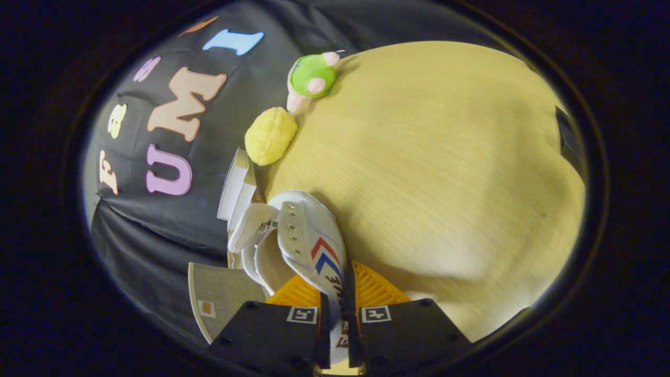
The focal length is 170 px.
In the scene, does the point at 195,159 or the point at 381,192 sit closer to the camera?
the point at 381,192

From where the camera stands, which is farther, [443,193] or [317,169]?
[317,169]

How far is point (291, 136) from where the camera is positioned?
42.3 centimetres

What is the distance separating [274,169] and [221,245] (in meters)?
0.898

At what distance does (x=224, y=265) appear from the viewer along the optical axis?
848mm

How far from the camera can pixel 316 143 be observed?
321mm

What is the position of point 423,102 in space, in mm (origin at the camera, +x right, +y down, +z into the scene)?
(97, -122, 154)

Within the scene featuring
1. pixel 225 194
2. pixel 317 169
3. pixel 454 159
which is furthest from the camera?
pixel 225 194

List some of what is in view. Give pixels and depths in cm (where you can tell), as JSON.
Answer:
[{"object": "flat grey panel", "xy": [222, 298], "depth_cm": 20.9}, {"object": "yellow plush toy", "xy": [270, 135], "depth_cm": 38.2}, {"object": "white box", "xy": [238, 191], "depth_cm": 39.6}, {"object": "table", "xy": [445, 173], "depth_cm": 12.1}, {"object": "white shoe", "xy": [309, 246]}, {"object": "green plush toy", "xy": [313, 77], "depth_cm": 31.2}]

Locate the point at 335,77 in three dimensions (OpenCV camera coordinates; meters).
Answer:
(-0.013, -0.367, 0.363)

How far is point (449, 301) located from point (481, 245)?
52 millimetres

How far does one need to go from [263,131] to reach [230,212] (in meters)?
0.267

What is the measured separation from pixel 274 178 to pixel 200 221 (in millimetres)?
823

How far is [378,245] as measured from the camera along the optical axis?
147 millimetres

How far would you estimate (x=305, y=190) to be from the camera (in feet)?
0.937

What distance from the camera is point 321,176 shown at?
0.866ft

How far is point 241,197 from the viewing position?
0.403m

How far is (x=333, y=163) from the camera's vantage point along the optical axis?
0.827 feet
